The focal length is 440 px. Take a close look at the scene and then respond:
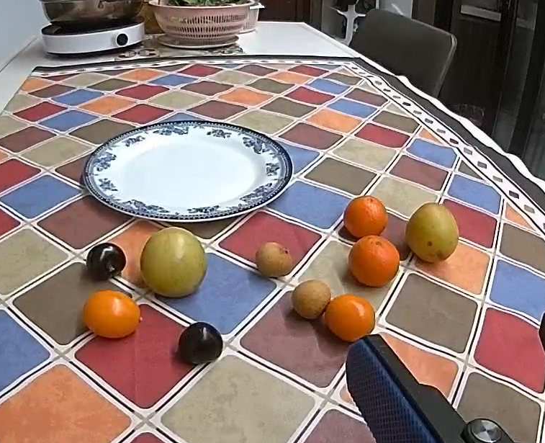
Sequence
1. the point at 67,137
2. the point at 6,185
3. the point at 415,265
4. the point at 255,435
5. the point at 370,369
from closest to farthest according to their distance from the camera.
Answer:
the point at 370,369, the point at 255,435, the point at 415,265, the point at 6,185, the point at 67,137

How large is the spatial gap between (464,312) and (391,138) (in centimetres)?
32.6

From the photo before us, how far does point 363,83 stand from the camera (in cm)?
82.0

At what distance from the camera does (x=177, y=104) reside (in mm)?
642

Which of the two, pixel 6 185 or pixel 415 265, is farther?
pixel 6 185

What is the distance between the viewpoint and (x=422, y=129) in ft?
2.14

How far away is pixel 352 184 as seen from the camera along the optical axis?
48.3cm

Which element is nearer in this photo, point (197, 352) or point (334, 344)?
point (197, 352)

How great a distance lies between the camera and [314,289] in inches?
12.02

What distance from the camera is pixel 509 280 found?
36.9 centimetres

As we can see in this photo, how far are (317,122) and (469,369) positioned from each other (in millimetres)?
423

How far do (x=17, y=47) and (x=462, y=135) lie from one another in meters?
2.03

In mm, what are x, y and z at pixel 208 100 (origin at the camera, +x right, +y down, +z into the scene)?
(-95, -187, 662)

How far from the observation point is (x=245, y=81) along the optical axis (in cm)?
75.8

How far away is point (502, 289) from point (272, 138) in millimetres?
334

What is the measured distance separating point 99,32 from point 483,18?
2.07 metres

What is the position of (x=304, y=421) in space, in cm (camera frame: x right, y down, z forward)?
(2.4, 11.7, 24.4)

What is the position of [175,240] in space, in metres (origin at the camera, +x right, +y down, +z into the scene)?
(-0.068, 0.014, 0.306)

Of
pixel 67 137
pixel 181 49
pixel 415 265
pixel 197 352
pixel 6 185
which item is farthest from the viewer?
pixel 181 49

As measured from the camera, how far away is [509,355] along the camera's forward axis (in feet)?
0.97

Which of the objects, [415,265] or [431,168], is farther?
[431,168]

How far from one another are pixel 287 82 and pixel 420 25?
16.59 inches

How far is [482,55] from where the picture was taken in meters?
2.12
